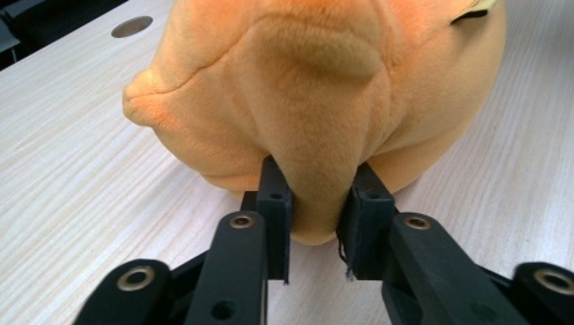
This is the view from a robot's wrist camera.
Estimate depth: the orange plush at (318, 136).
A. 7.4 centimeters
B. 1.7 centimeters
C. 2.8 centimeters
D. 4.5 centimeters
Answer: A
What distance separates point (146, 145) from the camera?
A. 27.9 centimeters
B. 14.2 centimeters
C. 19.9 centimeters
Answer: C
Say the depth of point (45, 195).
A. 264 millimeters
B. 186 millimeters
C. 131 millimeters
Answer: B
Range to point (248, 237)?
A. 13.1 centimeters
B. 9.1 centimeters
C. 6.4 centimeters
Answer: C
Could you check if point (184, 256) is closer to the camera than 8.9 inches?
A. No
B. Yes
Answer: B
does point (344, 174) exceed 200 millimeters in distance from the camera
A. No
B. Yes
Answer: A
